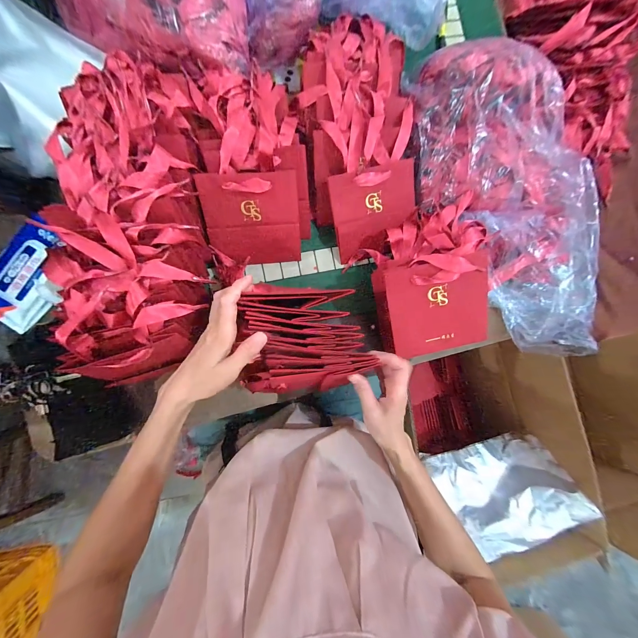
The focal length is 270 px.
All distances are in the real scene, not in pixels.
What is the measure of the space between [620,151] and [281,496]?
0.845m

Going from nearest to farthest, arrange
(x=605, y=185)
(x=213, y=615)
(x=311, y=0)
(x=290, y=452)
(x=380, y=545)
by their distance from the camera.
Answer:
(x=213, y=615) → (x=380, y=545) → (x=290, y=452) → (x=311, y=0) → (x=605, y=185)

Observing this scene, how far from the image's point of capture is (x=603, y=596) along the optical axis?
95.3 centimetres

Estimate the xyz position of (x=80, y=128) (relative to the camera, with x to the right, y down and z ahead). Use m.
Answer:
(-0.288, -0.230, 0.323)

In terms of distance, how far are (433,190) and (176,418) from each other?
49.4cm

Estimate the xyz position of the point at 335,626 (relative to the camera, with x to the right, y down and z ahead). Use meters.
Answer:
(0.011, 0.209, 0.182)

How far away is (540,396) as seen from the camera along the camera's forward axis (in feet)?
2.195

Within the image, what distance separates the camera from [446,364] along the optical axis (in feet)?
2.797

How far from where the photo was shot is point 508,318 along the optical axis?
46.8 cm

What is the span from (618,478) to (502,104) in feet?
5.347

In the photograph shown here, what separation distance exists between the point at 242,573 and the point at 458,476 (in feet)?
2.165

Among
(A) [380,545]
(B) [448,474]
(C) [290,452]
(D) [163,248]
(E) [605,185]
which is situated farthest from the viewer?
(B) [448,474]

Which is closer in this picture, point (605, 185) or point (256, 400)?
point (256, 400)

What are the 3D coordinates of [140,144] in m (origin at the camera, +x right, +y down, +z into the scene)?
(-0.227, -0.222, 0.341)

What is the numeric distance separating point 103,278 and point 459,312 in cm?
46.2

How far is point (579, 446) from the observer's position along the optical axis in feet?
1.981

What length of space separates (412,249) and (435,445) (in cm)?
74.1

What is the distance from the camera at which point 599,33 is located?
17.90 inches

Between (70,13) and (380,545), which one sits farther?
(70,13)

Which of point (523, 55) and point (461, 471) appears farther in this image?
point (461, 471)

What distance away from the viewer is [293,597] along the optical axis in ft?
0.632

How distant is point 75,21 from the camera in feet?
1.196

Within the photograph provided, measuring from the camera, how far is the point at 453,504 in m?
0.656
